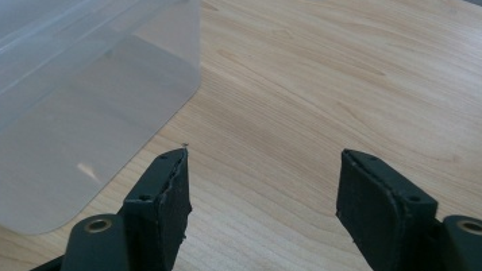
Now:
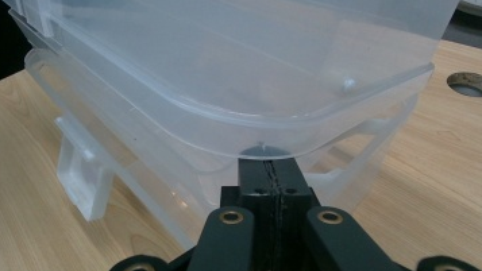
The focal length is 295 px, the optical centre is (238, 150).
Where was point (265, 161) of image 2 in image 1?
out of view
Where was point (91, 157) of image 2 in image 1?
out of view
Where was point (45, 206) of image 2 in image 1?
out of view
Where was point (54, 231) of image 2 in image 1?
out of view
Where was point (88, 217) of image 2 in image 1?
out of view
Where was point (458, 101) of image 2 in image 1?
[296, 3]
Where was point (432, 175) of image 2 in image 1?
[262, 73]
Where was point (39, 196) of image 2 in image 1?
out of view
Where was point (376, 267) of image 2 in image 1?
on the gripper
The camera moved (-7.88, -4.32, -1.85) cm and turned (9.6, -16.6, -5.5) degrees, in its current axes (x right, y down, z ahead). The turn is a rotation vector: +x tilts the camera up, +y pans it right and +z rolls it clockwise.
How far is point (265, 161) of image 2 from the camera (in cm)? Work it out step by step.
Same point in image 1: out of view, so can't triangulate
Depth ≈ 11.5 cm
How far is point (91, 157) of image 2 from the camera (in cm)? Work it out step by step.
Same point in image 1: out of view, so can't triangulate
Depth ≈ 19.4 cm
